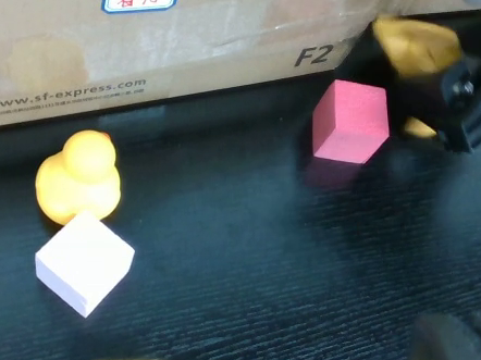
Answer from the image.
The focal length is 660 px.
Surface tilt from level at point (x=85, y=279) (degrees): 4°
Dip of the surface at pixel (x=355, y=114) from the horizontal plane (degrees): 4°
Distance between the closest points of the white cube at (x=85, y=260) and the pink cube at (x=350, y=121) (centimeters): 15 centimeters
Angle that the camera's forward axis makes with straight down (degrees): 32°
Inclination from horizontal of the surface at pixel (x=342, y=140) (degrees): 87°
